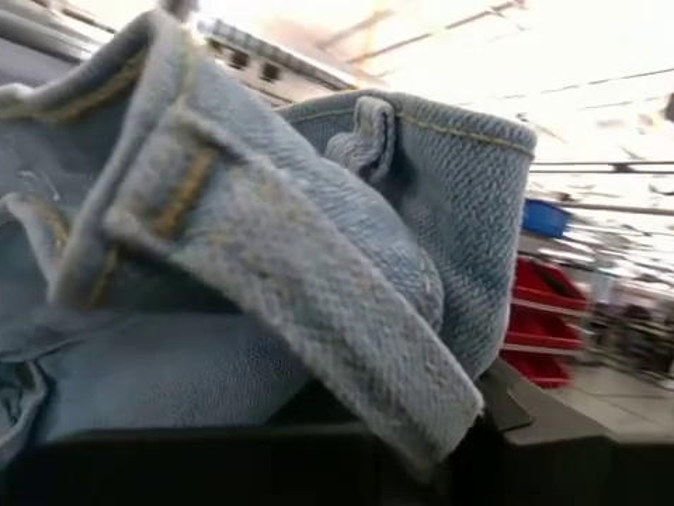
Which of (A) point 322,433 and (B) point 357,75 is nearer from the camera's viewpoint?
(A) point 322,433

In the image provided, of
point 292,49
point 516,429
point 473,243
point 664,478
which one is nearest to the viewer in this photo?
point 664,478

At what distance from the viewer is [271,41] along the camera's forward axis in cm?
345.5

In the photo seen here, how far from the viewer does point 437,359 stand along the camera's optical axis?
68mm

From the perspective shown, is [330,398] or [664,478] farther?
[330,398]

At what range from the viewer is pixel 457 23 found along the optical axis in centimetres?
293.3

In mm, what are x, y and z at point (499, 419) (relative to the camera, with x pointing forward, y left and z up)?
(59, -22, -22)

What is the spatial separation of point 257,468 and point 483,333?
0.055 meters

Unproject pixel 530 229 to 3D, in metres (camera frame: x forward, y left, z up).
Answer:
(2.703, -1.185, 0.142)

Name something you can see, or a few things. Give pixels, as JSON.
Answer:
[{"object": "waistband", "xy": [452, 409]}]

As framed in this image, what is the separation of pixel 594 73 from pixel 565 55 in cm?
28.1

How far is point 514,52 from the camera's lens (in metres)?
3.057

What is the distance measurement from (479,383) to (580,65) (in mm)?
3577

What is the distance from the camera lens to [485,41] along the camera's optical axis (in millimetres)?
3033

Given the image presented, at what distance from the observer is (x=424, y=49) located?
335.5 cm

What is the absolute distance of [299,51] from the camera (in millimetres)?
3564

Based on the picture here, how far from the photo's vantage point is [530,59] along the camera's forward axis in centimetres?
309.1

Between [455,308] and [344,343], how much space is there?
25mm
